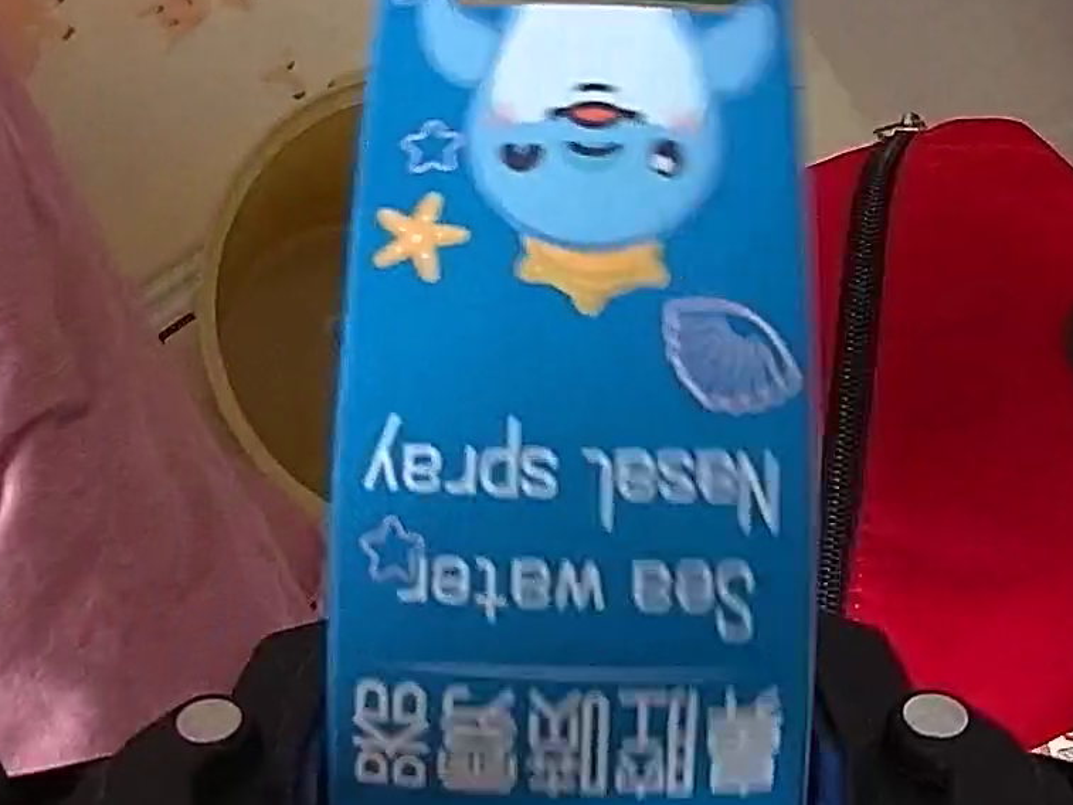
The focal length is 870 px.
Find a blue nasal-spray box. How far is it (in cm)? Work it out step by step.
Pixel: (570, 469)
Edges: (341, 392), (811, 400)
Size in the image = √((811 - 341)² + (400 - 392)²) = 470 px
True size ≈ 4.1 cm
Distance from the camera = focal length × true size / size in the image = 870 × 4.1 / 470 = 7.6 cm
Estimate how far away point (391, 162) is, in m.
0.079
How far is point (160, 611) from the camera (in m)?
0.188
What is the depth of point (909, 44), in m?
1.132
